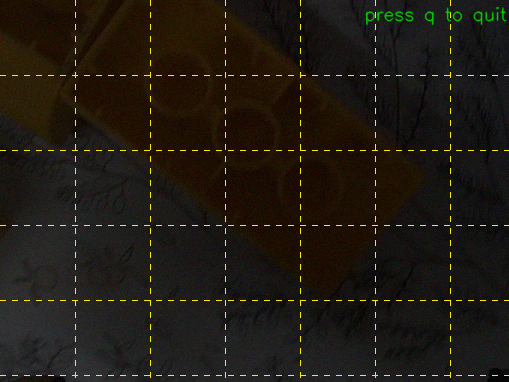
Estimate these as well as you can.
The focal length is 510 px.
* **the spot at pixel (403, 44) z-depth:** 11.4 cm
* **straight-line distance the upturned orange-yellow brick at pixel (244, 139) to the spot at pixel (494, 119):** 6.1 cm
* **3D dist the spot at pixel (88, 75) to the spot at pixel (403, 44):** 6.9 cm
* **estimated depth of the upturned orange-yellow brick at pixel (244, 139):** 9.9 cm
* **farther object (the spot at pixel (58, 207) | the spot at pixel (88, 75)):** the spot at pixel (58, 207)
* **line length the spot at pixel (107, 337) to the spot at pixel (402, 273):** 7.4 cm
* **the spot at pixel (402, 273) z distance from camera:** 12.1 cm
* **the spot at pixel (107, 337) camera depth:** 12.4 cm
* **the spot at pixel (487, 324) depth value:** 12.2 cm
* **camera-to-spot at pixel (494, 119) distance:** 11.6 cm
